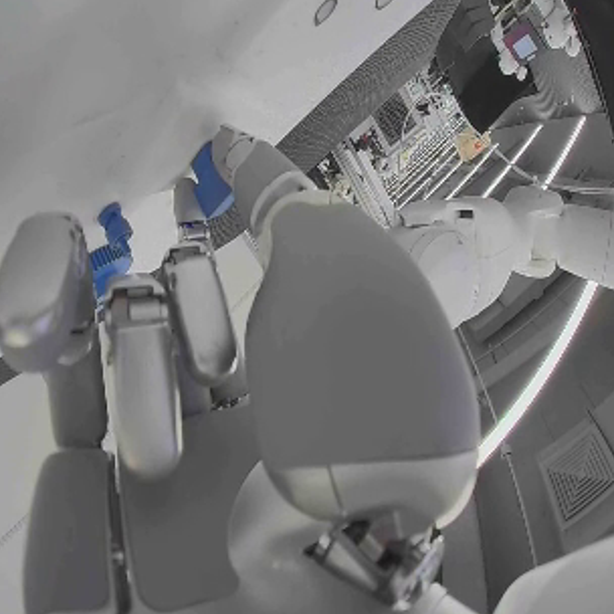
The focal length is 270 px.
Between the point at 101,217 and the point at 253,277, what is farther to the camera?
the point at 253,277

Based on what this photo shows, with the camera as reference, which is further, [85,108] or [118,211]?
[118,211]

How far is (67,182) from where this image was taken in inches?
2.87

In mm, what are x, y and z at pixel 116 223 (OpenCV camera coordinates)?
(-100, -33, 118)

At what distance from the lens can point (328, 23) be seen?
10.8 cm

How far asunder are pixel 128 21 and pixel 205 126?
79mm

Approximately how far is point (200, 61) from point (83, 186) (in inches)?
2.56

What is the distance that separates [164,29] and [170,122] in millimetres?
46

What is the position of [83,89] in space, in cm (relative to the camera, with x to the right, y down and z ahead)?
(-6.1, -4.7, 4.8)

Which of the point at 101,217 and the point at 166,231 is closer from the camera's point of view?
the point at 101,217

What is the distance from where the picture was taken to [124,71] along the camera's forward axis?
0.055 m

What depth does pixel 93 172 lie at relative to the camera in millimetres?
82

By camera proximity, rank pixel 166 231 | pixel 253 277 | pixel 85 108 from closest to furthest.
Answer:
pixel 85 108 → pixel 166 231 → pixel 253 277

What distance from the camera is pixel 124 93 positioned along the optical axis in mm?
63

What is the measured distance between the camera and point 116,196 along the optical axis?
111 mm

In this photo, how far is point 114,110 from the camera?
65 millimetres

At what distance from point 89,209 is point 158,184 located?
0.045m

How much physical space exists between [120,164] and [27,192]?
43 mm

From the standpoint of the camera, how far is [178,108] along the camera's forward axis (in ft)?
0.299

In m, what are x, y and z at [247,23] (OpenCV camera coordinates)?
(-0.019, -0.082, 0.075)

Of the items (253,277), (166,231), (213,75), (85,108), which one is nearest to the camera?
(85,108)

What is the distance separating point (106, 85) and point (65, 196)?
4.9 centimetres

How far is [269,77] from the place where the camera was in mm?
121
